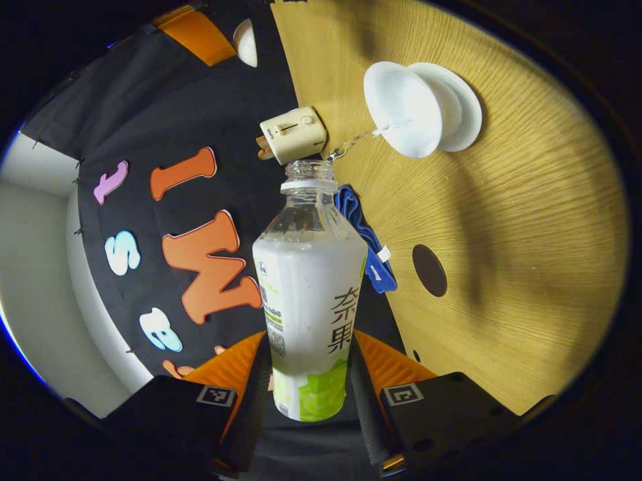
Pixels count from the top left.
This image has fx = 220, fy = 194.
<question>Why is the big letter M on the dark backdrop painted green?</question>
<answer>The big letter M isn't green; it's a reddish orange.</answer>
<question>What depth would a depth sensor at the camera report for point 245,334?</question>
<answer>0.636 metres</answer>
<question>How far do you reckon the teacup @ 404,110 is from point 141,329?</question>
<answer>1.216 metres</answer>
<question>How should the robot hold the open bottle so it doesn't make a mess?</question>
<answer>Grip gently without squeezing, and tilt slowly.</answer>
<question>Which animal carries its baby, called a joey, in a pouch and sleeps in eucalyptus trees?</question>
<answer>A koala.</answer>
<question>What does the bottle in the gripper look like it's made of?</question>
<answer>It looks like it's made of clear plastic with a printed label around it.</answer>
